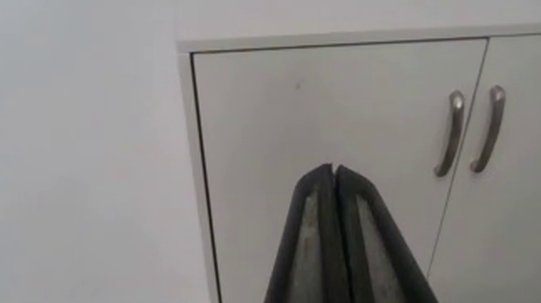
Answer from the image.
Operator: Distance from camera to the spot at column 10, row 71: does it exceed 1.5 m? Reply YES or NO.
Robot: NO
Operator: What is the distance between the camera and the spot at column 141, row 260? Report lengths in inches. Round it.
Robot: 37 in
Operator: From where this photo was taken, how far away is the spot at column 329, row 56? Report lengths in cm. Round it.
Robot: 45 cm
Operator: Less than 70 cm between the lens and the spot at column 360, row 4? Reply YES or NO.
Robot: YES
